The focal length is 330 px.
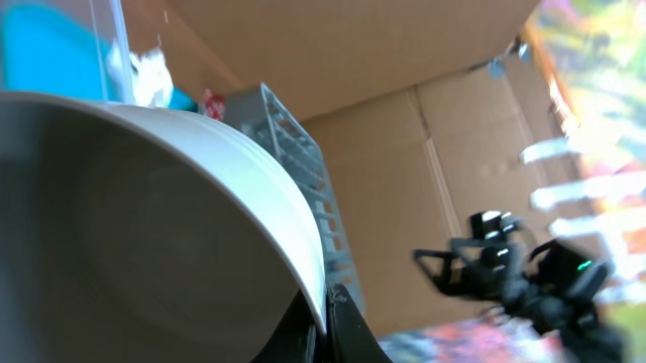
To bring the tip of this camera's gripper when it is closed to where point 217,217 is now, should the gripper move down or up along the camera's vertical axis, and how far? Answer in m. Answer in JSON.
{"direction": "up", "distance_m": 0.020}

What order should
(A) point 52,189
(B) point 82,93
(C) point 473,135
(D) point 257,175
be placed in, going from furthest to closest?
(C) point 473,135 > (B) point 82,93 > (A) point 52,189 > (D) point 257,175

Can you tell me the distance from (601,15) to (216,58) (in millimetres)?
1205

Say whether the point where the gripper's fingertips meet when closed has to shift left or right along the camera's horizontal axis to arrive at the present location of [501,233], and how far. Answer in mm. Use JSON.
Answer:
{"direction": "right", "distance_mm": 258}

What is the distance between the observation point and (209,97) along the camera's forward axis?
474 millimetres

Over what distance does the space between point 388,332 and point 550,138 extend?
0.810 m

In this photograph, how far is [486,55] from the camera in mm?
1014

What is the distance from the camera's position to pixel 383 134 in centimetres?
115.1

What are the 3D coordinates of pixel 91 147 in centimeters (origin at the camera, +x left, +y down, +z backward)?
(7.6, -1.1, -10.6)

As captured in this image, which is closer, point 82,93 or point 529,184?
point 82,93

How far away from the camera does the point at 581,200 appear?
3.262 feet

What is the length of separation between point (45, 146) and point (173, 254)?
5.9cm

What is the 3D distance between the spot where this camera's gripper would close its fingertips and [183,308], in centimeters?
7.6

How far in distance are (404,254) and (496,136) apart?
1.616 feet

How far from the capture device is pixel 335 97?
1.041 meters

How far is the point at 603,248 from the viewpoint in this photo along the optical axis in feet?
3.167

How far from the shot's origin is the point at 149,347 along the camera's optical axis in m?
0.128

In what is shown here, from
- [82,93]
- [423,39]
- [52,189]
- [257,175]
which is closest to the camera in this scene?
[257,175]

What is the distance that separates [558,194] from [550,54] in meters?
0.453

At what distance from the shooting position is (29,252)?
0.357 feet

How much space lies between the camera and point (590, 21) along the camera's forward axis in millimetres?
1045

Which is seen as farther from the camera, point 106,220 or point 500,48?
point 500,48

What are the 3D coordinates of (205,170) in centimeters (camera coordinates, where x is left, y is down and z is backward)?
(2.4, -0.2, -6.7)

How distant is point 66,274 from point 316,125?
1113mm

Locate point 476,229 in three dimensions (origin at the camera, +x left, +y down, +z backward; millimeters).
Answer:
(-232, 72, -497)

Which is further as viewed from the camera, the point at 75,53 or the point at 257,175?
the point at 75,53

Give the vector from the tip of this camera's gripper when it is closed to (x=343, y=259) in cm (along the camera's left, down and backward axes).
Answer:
(-5.8, 19.2, -86.2)
